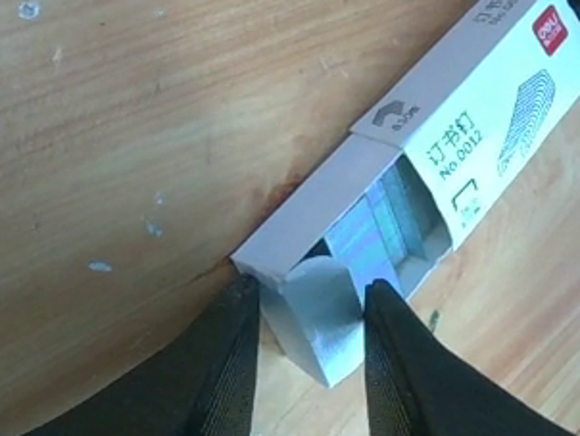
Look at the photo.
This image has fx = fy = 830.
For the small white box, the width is 3.1 centimeters.
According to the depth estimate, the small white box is 15.6 centimeters from the camera.
